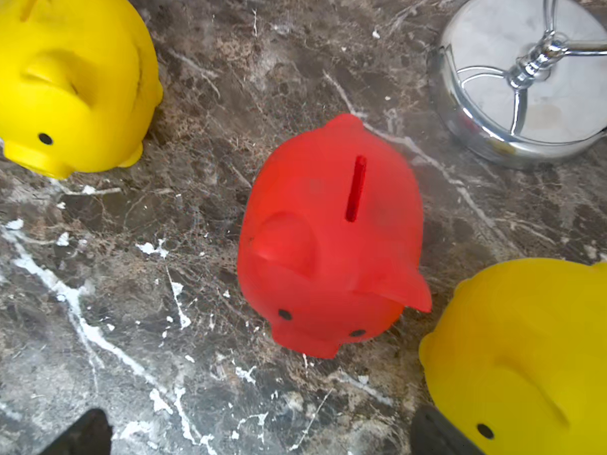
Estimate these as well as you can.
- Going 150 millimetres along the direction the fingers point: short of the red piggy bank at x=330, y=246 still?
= No.
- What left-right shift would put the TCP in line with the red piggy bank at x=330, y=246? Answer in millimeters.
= right 30
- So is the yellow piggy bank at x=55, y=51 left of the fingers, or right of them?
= left
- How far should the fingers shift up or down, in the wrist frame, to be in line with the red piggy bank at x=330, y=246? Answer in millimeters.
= up 17
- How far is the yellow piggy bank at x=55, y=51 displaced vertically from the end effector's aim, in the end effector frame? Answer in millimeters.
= up 89
